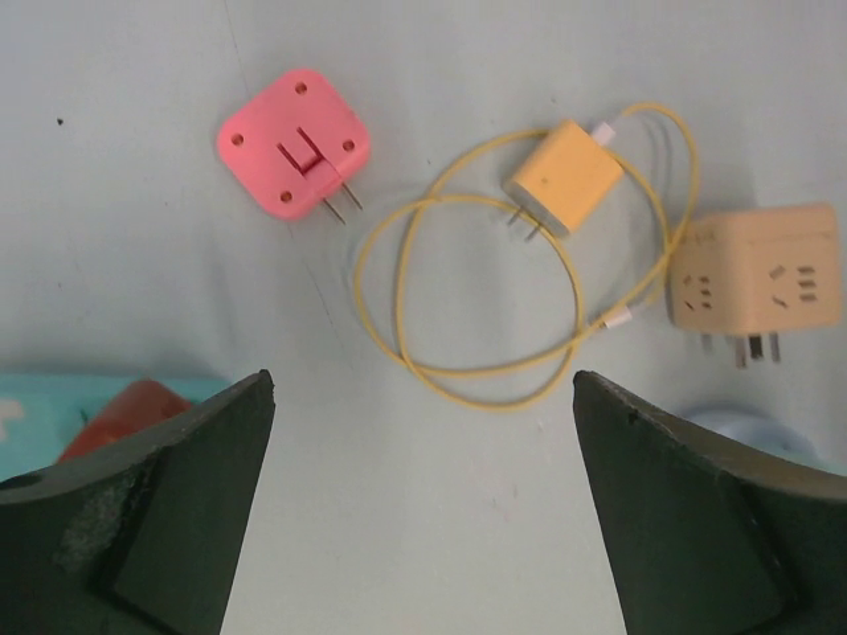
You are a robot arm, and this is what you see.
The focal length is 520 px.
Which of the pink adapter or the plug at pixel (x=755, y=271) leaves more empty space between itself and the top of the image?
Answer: The plug
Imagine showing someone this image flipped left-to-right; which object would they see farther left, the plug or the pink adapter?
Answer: The plug
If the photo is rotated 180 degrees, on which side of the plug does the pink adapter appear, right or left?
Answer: Right
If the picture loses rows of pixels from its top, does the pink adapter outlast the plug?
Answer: No
